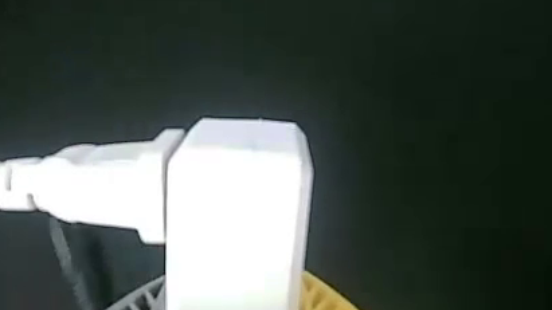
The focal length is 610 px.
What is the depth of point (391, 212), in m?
0.20
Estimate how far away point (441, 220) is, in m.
0.19
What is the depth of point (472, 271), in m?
0.19
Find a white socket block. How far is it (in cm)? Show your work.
Pixel: (238, 196)
Opposite edges: (166, 274), (299, 285)
Span in pixels = √((299 − 166)² + (285 − 274)²) = 133 px
Physical span ≈ 2.2 cm
Distance from the camera = focal length × physical span ÷ span in pixels = 610 × 2.2 ÷ 133 = 10.1 cm
